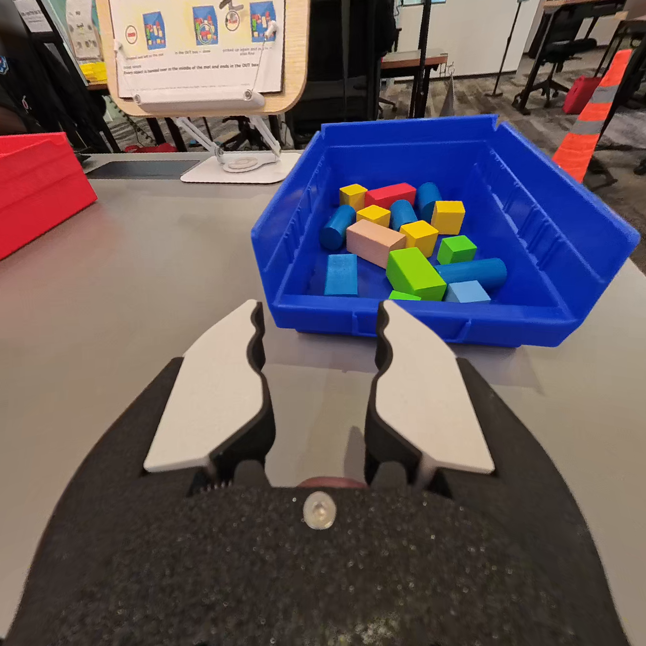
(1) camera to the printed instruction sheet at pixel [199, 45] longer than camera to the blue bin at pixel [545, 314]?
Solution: yes
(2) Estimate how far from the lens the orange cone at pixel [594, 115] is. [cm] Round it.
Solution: The depth is 125 cm.
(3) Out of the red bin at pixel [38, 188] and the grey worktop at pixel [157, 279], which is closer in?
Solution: The grey worktop, it seems.
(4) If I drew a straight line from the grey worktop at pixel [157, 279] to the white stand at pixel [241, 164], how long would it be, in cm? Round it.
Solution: Around 37 cm, point to point.
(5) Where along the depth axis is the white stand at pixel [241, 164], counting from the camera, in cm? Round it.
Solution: About 56 cm from the camera.
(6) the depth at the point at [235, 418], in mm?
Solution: It's roughly 70 mm from the lens.
